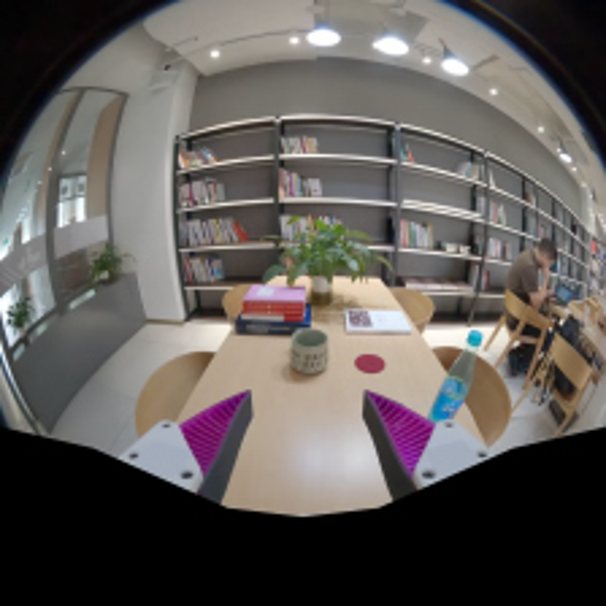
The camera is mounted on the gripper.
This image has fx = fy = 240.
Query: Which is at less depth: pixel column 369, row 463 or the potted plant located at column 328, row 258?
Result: pixel column 369, row 463
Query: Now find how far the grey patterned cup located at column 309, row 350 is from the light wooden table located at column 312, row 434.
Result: 20.5cm
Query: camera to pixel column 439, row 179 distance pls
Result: 195.6cm
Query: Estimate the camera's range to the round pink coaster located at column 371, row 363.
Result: 62.9cm
